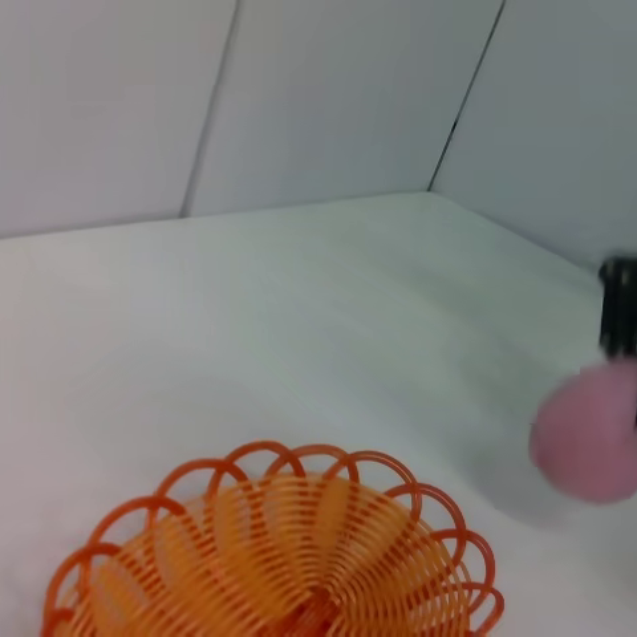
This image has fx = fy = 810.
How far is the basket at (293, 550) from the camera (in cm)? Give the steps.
Actual span ≈ 17.2 cm
Opposite edges: (89, 539), (482, 539)
Span in pixels = 482 - 89 = 393 px
Depth = focal length × actual span / span in pixels = 810 × 17.2 / 393 = 35.5 cm
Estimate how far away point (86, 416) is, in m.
0.391
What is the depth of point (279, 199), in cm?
70.5
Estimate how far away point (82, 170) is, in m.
0.516
